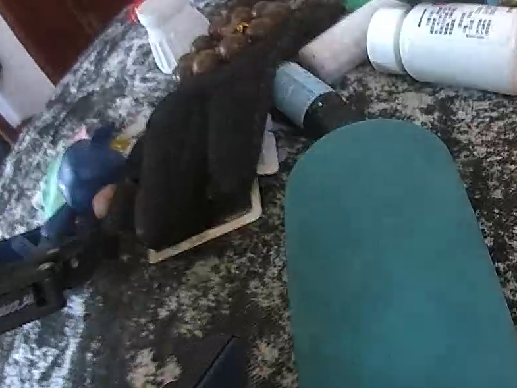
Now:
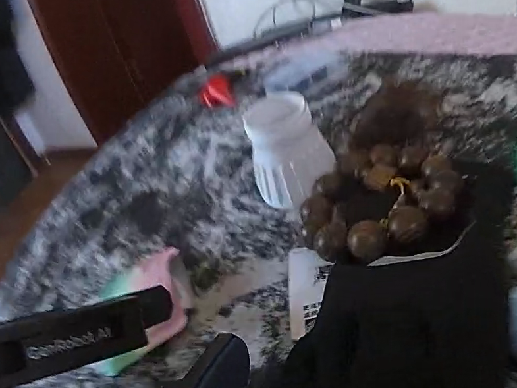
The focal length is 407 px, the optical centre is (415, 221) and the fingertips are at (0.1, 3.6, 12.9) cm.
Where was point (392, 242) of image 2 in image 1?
[220, 61]
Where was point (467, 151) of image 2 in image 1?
[314, 0]
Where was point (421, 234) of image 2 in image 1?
[240, 50]
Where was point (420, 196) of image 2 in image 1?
[249, 28]
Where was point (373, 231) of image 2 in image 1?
[208, 56]
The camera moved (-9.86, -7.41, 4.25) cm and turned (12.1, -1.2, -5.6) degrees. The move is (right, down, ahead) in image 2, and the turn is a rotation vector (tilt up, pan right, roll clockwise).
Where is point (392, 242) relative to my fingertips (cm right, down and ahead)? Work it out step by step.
In image 1: (220, 61)
Lens distortion: too large to triangulate
Depth ≈ 20.3 cm
Right of the camera = (x - centre x) × depth / focal length = (392 - 415) × 20.3 / 407 = -1.1 cm
Down from the camera = (y - centre y) × depth / focal length = (242 - 221) × 20.3 / 407 = 1.0 cm
Offset = (right, down, depth) - fingertips = (-1.1, 1.0, 20.3) - (0.1, 3.6, 12.9) = (-1.2, -2.6, 7.4) cm
Would closing now pinch that exact spot? no
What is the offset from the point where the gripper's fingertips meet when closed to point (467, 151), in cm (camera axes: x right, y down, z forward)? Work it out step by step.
In image 1: (314, 0)
Lens distortion: too large to triangulate
Depth ≈ 28.2 cm
Right of the camera = (x - centre x) × depth / focal length = (467 - 415) × 28.2 / 407 = 3.6 cm
Down from the camera = (y - centre y) × depth / focal length = (151 - 221) × 28.2 / 407 = -4.9 cm
Offset = (right, down, depth) - fingertips = (3.6, -4.9, 28.2) - (0.1, 3.6, 12.9) = (3.5, -8.5, 15.3) cm
Would closing now pinch that exact spot? no
